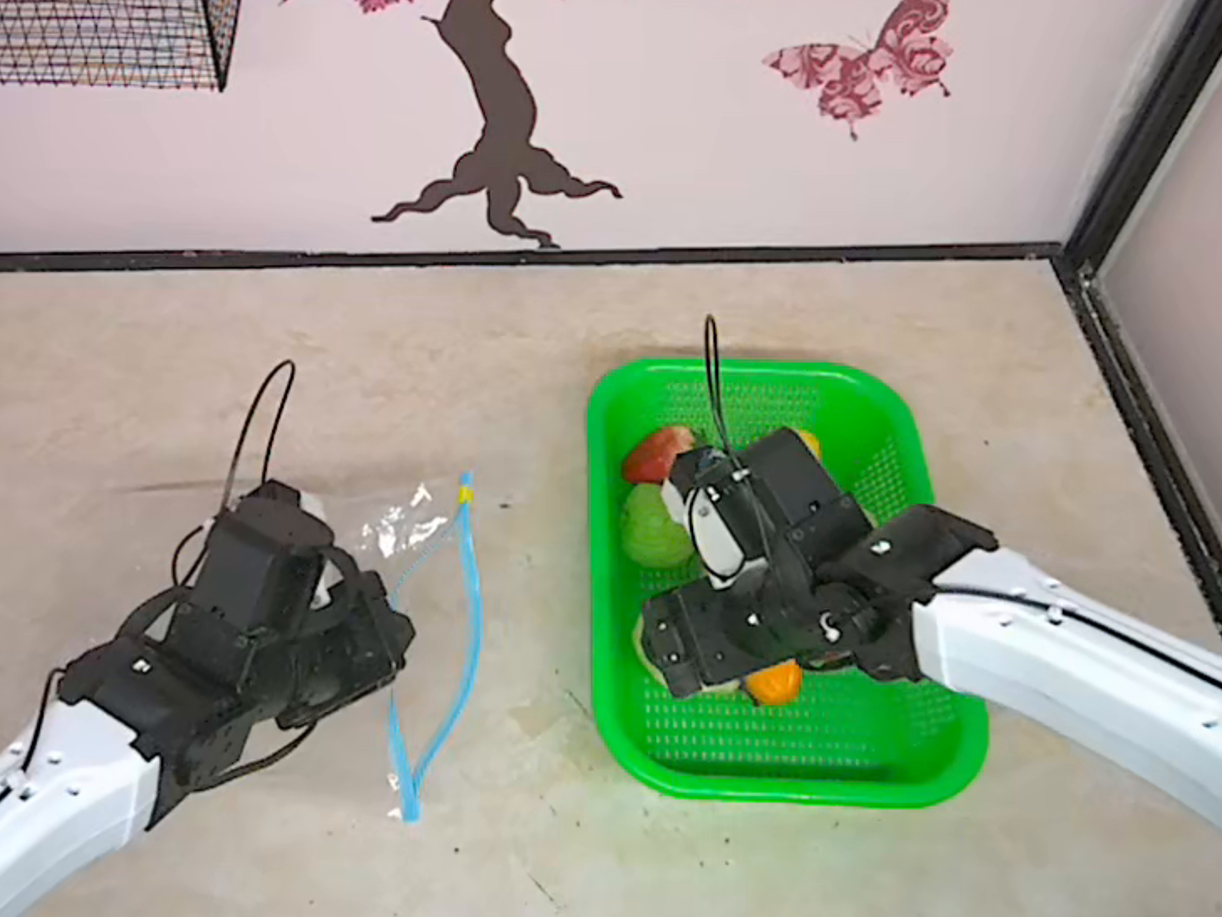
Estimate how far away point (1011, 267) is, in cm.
124.0
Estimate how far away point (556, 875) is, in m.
0.858
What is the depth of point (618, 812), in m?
0.888
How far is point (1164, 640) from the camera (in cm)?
52.6
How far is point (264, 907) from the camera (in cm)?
85.0
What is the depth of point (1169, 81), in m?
1.090
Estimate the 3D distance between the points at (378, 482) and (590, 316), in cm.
28.0
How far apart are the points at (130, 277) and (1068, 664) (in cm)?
97.1
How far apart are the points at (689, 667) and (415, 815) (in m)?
0.202
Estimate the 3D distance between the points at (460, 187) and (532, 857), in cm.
64.4
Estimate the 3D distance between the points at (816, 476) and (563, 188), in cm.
59.8
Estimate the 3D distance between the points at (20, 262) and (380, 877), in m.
0.743
